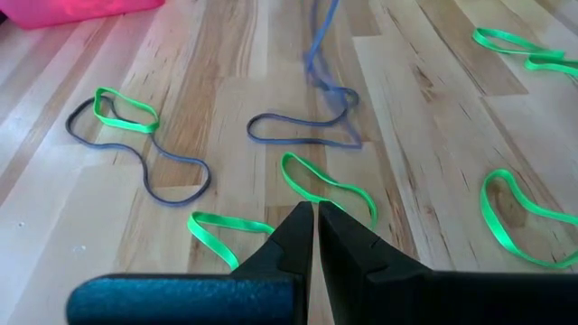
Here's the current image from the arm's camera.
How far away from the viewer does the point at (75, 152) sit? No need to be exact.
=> about 22 cm
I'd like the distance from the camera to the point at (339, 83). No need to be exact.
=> about 26 cm
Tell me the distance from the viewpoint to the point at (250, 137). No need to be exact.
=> about 22 cm
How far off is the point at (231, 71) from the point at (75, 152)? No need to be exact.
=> about 14 cm
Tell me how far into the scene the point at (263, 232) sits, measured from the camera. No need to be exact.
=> about 18 cm
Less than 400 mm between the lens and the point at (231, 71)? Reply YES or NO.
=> YES
